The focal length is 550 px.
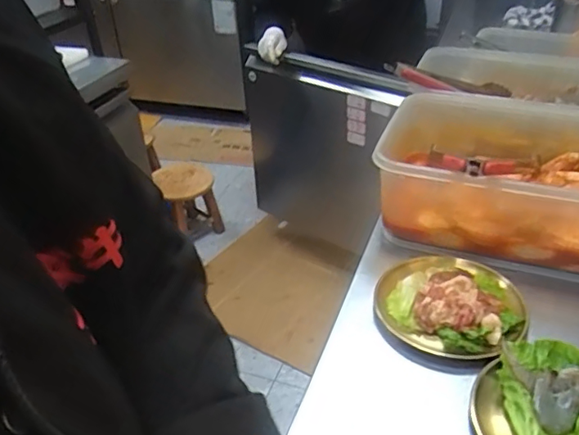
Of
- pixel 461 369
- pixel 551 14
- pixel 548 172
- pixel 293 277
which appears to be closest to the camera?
pixel 461 369

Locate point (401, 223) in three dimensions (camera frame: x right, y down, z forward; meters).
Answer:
(0.147, 0.008, 0.708)

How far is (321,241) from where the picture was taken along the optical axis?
190.7cm

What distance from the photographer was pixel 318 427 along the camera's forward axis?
63.1 cm

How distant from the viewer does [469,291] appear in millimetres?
588

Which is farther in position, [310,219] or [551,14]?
[310,219]

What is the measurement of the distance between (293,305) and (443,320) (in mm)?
1162

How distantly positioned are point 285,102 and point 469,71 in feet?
2.59

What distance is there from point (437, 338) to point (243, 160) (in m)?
2.12

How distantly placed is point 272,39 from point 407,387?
3.974ft

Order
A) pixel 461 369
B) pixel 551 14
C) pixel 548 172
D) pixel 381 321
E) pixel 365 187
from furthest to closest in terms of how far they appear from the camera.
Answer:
pixel 365 187
pixel 551 14
pixel 548 172
pixel 381 321
pixel 461 369

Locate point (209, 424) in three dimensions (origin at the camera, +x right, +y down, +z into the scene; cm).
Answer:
(-4.6, 12.1, 31.9)

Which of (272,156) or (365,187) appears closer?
(365,187)

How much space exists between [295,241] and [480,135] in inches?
49.72

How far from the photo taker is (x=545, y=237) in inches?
24.78

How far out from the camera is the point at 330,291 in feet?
5.65

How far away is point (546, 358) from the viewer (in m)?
0.53

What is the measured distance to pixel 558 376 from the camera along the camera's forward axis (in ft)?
1.66

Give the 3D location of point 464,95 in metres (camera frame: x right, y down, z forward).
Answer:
(0.260, -0.180, 0.799)

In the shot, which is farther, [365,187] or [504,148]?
[365,187]

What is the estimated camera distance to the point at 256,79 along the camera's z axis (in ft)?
5.73

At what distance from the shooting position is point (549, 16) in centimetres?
134.4

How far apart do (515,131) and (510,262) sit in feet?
0.74
